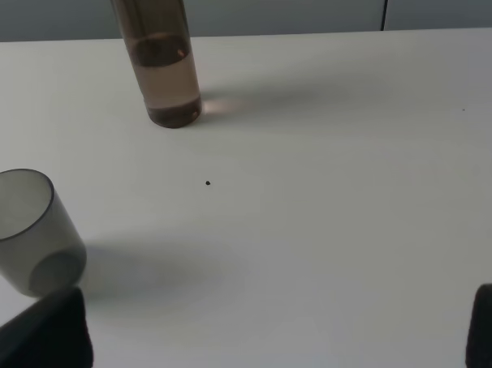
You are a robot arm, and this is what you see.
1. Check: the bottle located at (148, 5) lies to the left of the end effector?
Yes.
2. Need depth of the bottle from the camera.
450mm.
